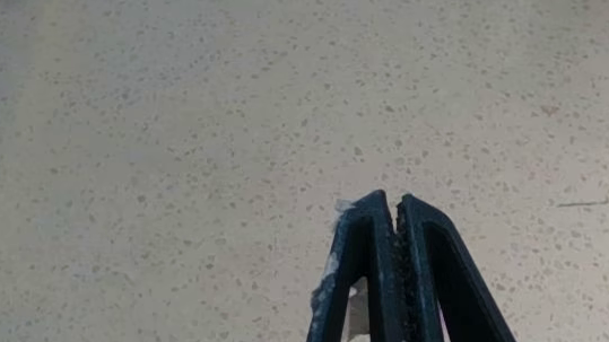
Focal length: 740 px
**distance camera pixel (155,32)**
It's roughly 44.8 cm from the lens.

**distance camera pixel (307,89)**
It's roughly 41.4 cm from the lens.

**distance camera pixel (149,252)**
It's roughly 36.4 cm from the lens.

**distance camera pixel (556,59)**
It's roughly 41.2 cm from the lens.

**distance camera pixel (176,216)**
It's roughly 37.5 cm from the lens.

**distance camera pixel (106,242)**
It's roughly 36.9 cm from the lens.

